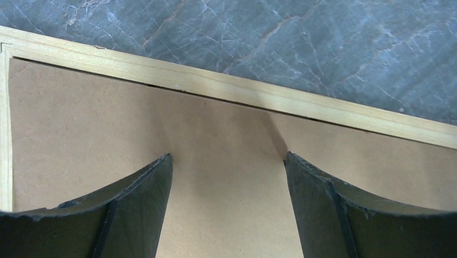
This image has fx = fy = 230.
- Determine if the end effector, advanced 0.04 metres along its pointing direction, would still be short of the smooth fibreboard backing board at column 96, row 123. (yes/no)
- no
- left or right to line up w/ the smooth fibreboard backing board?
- left
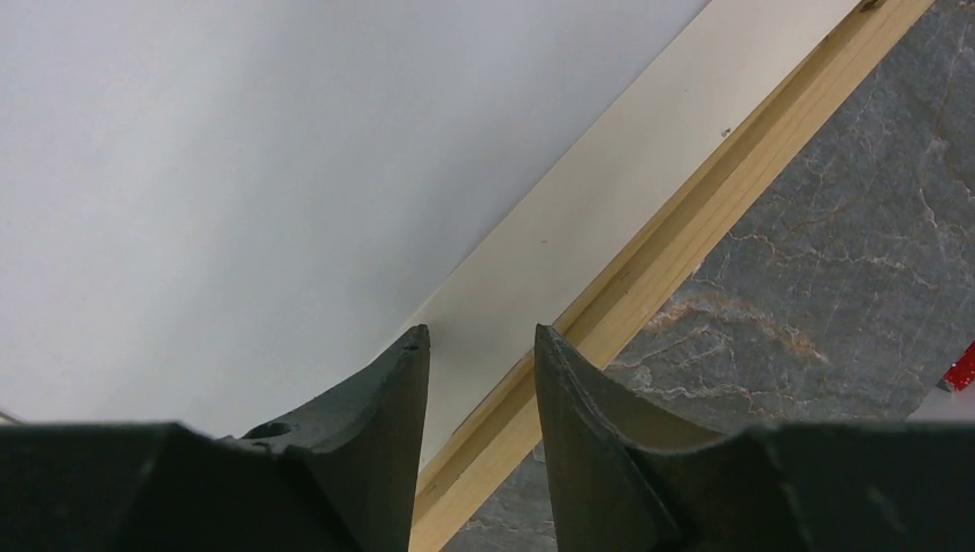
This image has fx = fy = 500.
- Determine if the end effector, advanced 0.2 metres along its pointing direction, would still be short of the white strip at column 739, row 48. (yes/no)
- no
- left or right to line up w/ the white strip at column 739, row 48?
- right
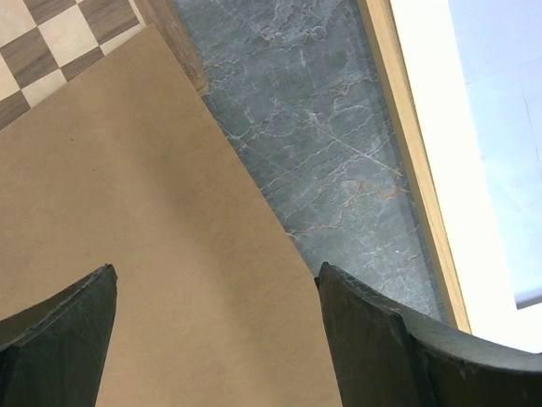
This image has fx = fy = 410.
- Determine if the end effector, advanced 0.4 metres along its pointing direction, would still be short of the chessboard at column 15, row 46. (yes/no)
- no
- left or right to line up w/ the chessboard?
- left
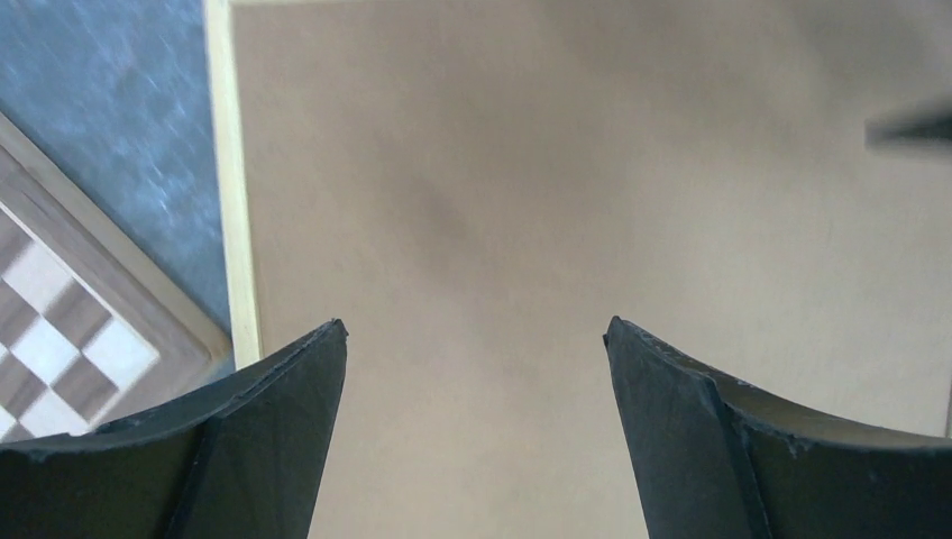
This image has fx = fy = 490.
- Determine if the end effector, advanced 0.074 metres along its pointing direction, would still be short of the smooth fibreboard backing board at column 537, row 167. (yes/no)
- yes
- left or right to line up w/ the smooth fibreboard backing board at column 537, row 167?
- right
